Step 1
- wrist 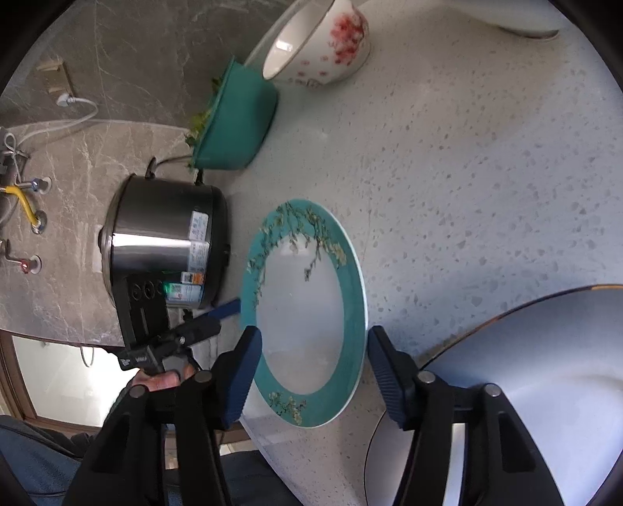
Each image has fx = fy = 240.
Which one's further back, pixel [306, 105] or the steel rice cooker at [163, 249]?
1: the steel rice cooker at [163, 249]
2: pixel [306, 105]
1
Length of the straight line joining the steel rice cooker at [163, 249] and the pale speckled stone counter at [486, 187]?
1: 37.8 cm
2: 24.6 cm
1
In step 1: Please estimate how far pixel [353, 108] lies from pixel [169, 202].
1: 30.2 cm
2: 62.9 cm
1
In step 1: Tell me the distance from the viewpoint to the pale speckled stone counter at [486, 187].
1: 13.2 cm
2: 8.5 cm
2
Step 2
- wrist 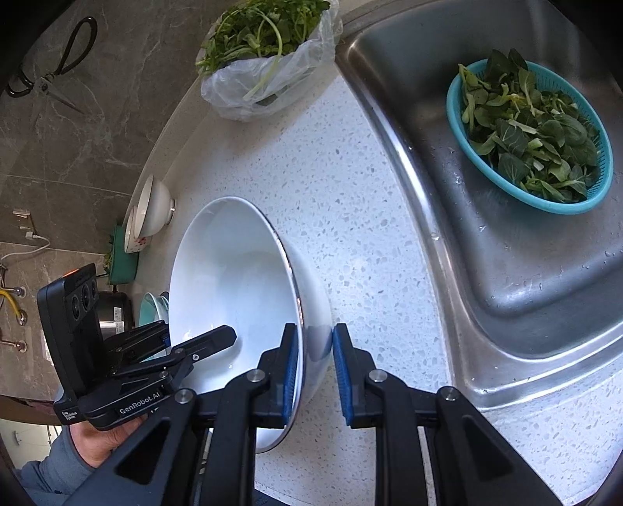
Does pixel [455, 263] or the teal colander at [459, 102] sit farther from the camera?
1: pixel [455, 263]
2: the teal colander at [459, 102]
2
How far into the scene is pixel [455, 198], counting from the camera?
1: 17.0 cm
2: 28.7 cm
2
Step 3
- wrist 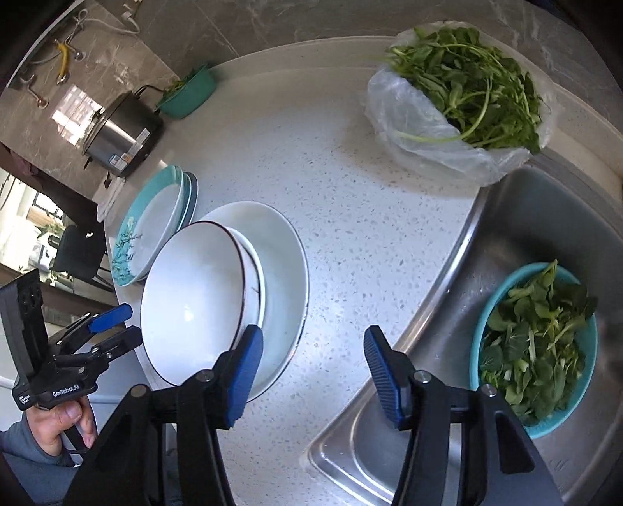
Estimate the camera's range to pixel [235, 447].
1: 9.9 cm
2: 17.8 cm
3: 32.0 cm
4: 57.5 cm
2
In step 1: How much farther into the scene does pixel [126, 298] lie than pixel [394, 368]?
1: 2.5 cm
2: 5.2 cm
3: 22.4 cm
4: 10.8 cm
4
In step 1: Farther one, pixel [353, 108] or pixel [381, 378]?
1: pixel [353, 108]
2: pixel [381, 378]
1
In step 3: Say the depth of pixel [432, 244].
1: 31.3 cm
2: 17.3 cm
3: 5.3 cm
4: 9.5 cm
2
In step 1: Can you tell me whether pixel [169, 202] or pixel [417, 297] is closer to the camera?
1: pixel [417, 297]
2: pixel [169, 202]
1
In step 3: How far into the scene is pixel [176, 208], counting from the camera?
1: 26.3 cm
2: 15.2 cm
1
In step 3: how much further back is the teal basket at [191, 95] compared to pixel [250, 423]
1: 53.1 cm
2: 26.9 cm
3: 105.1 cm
2
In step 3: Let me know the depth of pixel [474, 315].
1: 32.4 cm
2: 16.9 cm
1
